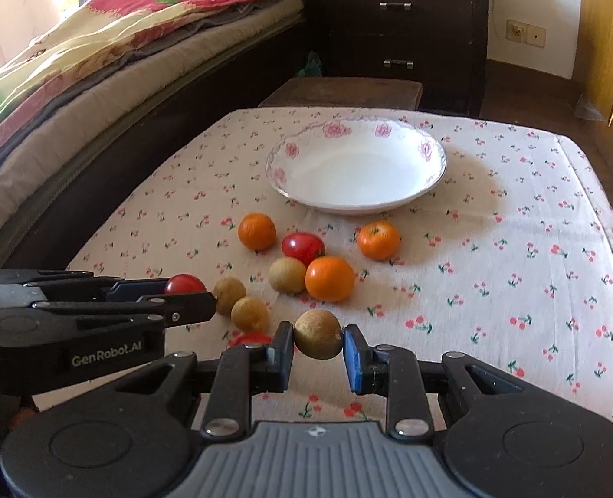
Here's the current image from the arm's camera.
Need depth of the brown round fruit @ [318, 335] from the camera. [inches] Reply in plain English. The brown round fruit @ [318, 335] sits 5 in from the camera.
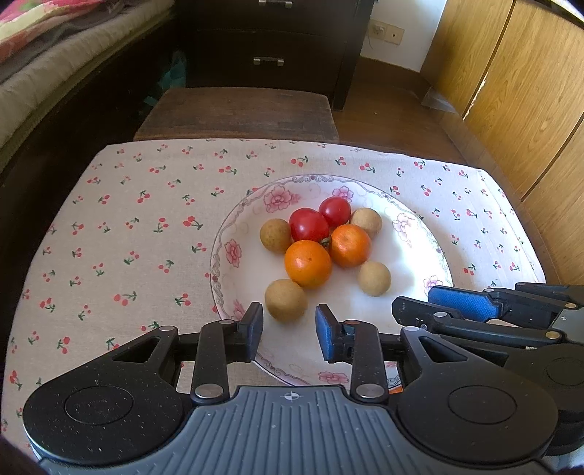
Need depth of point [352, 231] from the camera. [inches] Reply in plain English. Point [352, 231] sits 8 in from the camera.
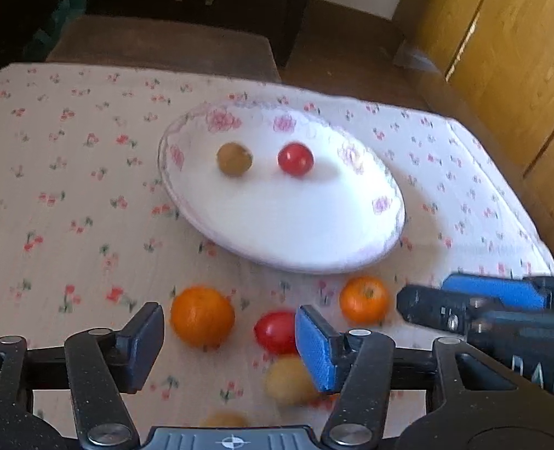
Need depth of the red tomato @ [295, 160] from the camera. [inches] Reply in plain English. The red tomato @ [295, 160] sits 13 in from the camera.
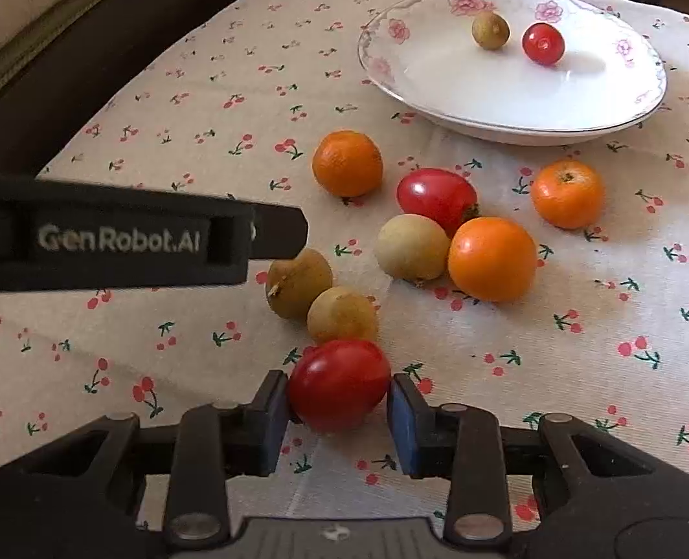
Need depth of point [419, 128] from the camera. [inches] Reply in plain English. Point [419, 128] sits 10 in from the camera.
